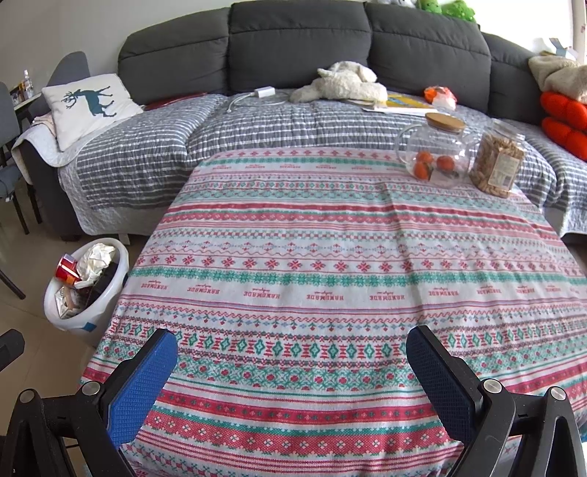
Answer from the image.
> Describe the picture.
A table with a red, green and white patterned cloth and two jars at its far end stands in front of a grey sofa, with a small full bin to the left and two gripper fingers in the foreground.
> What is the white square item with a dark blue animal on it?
It is a cushion.
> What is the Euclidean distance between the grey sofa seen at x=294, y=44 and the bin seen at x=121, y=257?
approx 97.4 cm
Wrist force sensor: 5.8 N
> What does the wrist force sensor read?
The wrist force sensor reads 5.8 N.
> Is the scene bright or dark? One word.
Bright
